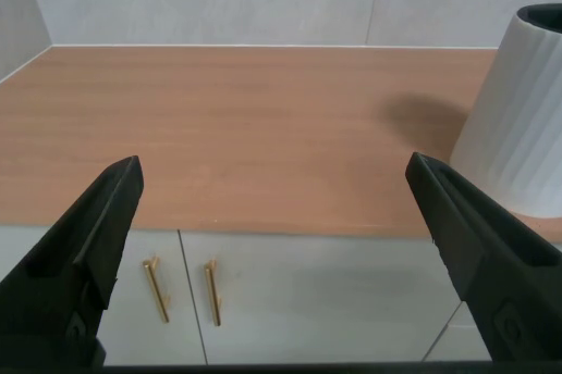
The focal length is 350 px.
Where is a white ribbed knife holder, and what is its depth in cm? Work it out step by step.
Location: (526, 152)
Edge pixels: (524, 8), (524, 213)
Apparent span = 213 - 8 = 205 px
True span ≈ 23.9 cm
Depth = focal length * true span / apparent span = 350 * 23.9 / 205 = 40.8 cm
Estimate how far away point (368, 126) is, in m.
0.603
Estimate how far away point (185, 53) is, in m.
0.873
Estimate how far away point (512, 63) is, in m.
0.373
